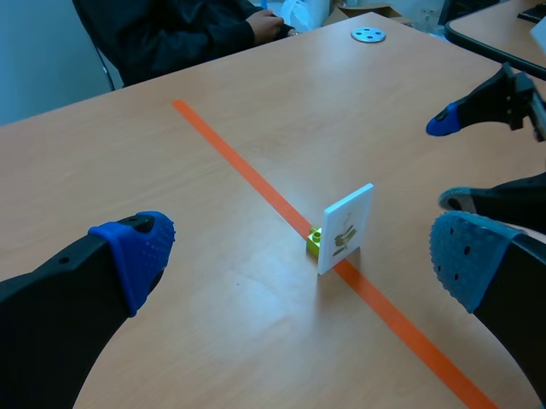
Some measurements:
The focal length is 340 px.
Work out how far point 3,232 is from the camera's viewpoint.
37.8 cm.
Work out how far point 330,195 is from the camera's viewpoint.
41.4 cm.
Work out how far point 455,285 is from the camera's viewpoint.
9.6 cm.
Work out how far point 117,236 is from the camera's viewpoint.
8.7 cm.
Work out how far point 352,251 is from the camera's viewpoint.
36.6 cm.
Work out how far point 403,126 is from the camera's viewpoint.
50.7 cm.
